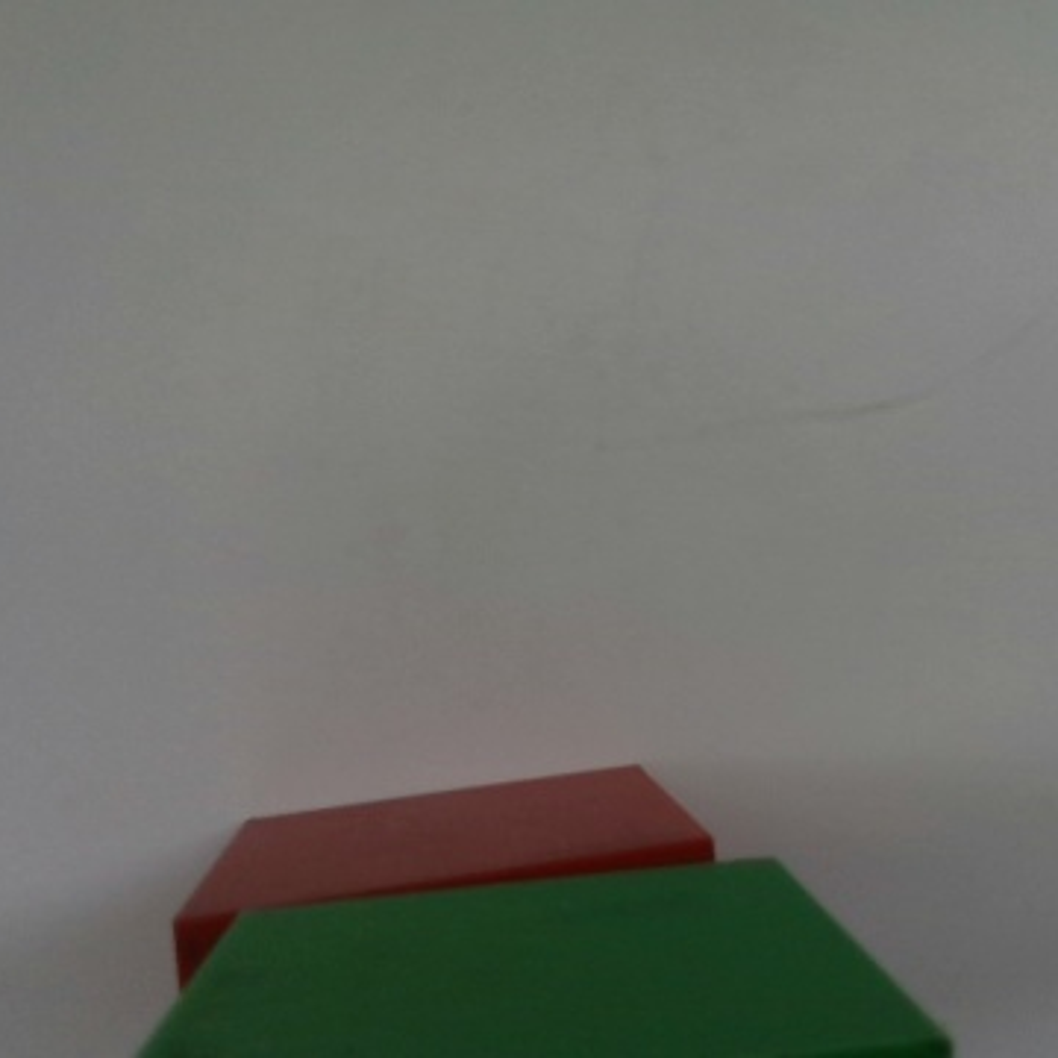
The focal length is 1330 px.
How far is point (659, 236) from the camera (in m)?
0.16
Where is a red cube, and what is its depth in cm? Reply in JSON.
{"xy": [439, 856], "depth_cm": 13.7}
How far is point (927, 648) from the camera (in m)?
0.17
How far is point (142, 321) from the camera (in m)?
0.16
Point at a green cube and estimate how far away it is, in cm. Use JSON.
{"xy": [548, 971], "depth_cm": 10.6}
